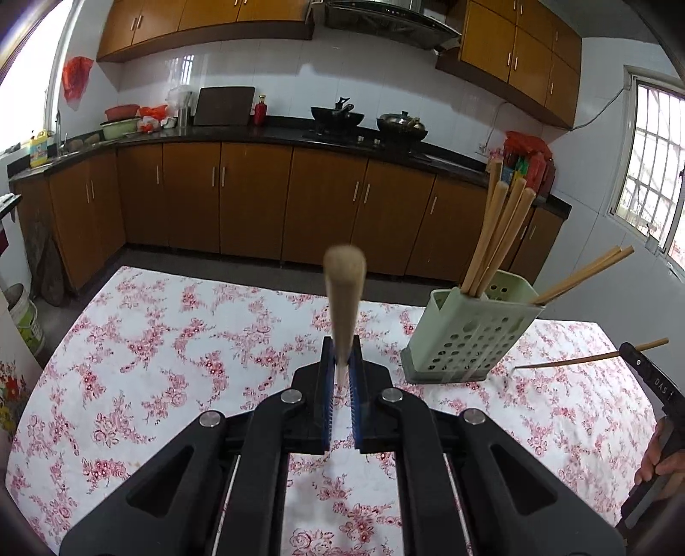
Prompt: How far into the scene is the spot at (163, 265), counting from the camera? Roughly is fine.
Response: about 4 ft

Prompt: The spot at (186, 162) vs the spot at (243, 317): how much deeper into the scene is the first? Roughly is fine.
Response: about 3 ft

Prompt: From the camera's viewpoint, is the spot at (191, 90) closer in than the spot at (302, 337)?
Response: no

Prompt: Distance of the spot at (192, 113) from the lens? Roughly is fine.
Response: about 5 ft

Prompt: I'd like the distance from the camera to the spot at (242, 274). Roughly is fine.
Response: about 5 ft

